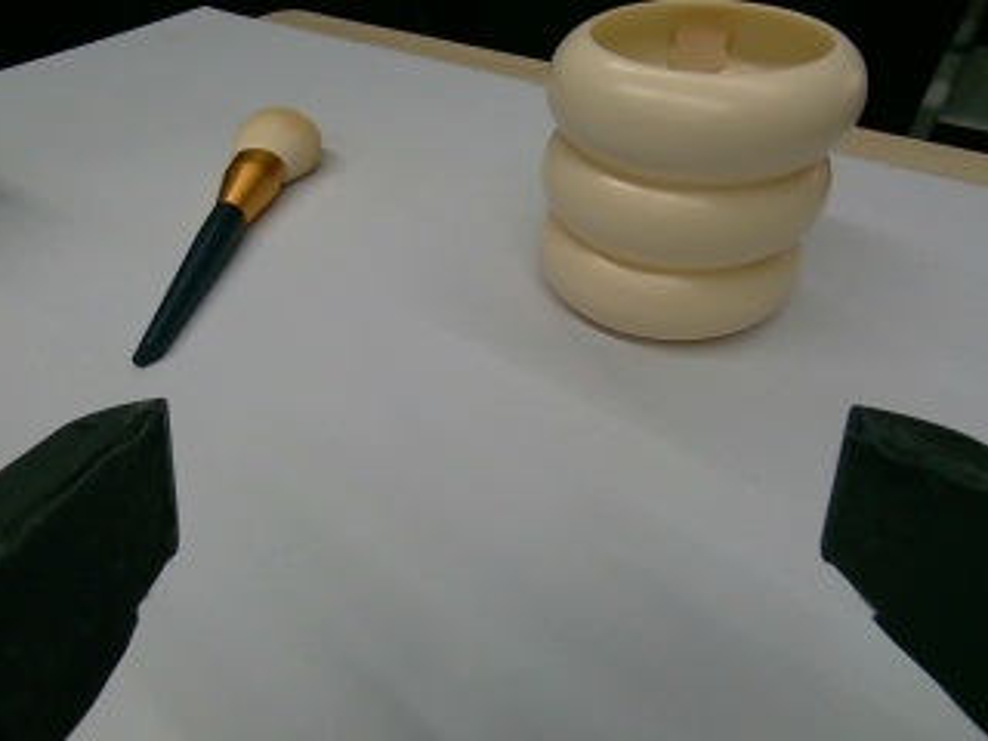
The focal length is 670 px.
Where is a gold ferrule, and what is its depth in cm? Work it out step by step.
Pixel: (257, 171)
Opposite edges: (229, 166), (272, 195)
Apparent span = sqrt((272 - 229)^2 + (195 - 166)^2) = 52 px
Physical span ≈ 2.7 cm
Distance = focal length * physical span / apparent span = 670 * 2.7 / 52 = 34.8 cm
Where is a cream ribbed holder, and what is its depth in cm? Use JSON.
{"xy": [708, 91], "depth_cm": 19.8}
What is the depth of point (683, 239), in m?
0.22
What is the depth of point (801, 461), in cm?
20.9
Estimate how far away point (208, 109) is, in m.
0.45
